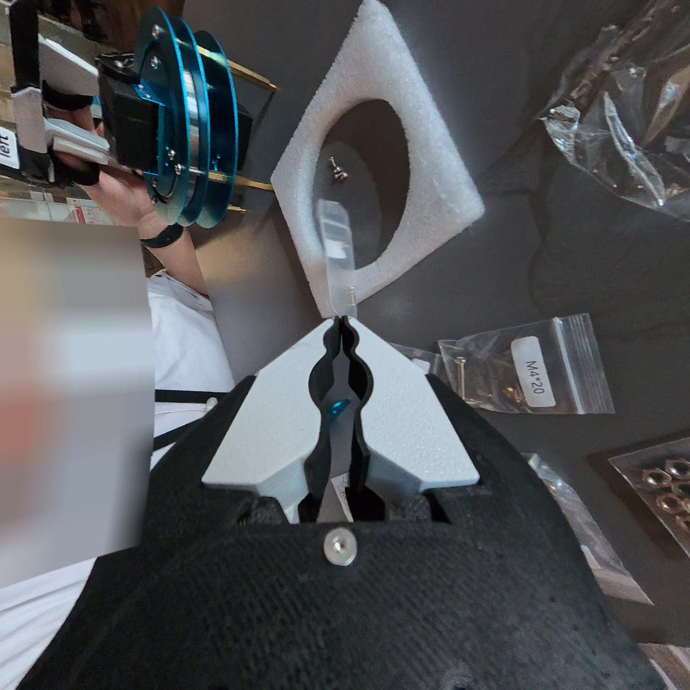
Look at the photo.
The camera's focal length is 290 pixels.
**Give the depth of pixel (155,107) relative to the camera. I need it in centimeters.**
17.4

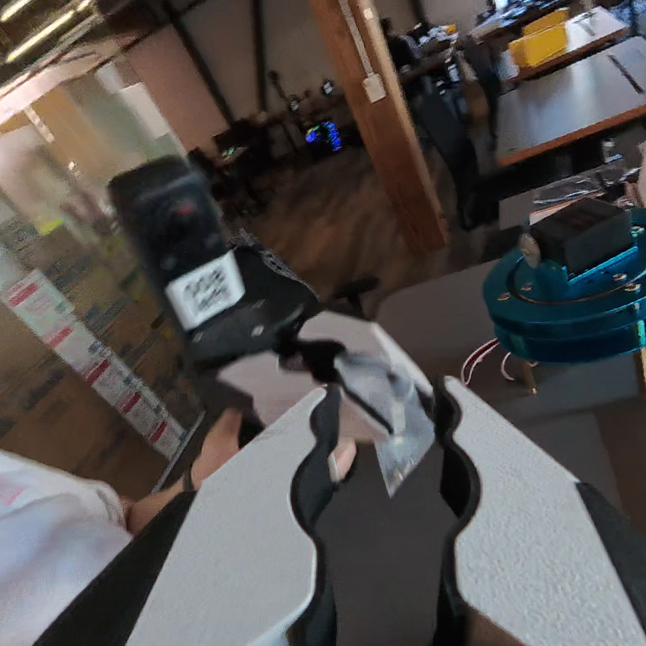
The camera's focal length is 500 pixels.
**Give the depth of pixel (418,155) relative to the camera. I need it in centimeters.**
357.1

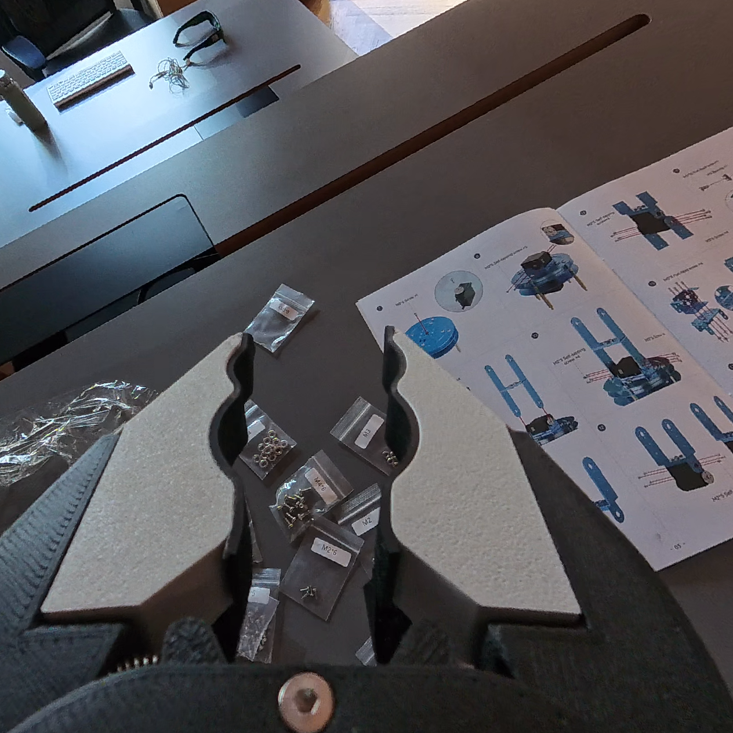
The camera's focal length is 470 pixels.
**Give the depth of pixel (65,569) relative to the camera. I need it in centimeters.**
6.3

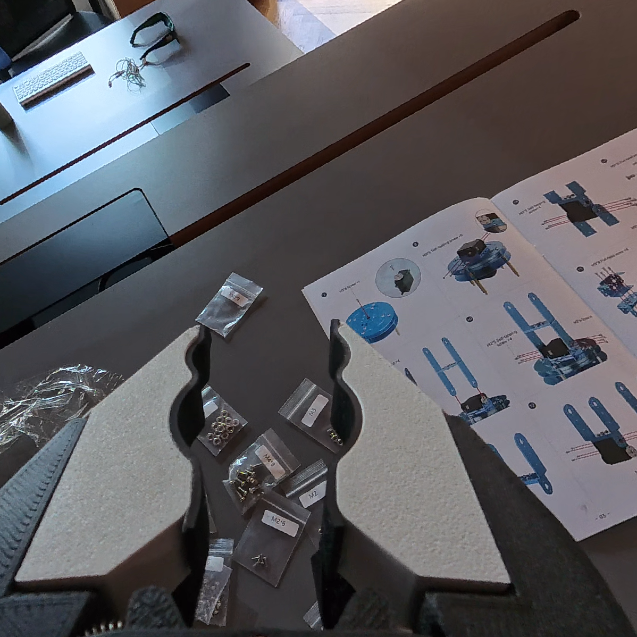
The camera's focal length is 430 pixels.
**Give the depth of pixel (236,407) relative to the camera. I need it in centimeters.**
37.4

